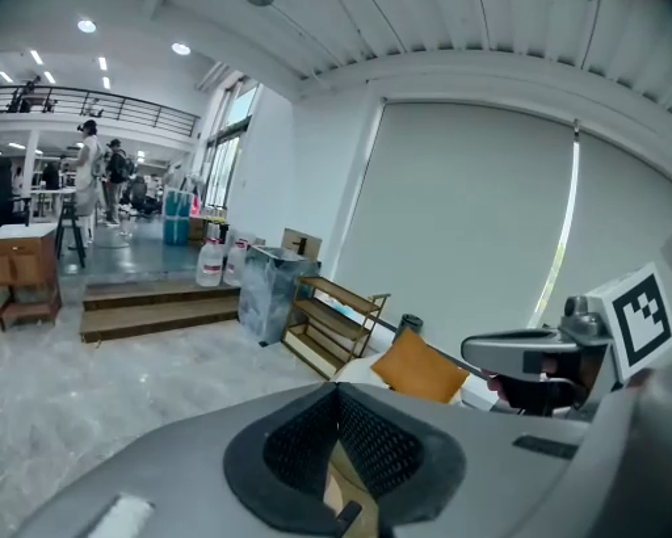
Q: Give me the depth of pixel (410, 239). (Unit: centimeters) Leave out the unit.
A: 162.5
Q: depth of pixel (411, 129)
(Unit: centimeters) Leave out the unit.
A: 158.9
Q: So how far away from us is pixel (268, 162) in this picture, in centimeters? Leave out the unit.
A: 248.2
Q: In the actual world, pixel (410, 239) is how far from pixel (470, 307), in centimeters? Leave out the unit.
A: 73.2
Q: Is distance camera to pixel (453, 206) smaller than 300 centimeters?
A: yes
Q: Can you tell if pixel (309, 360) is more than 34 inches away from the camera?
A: yes
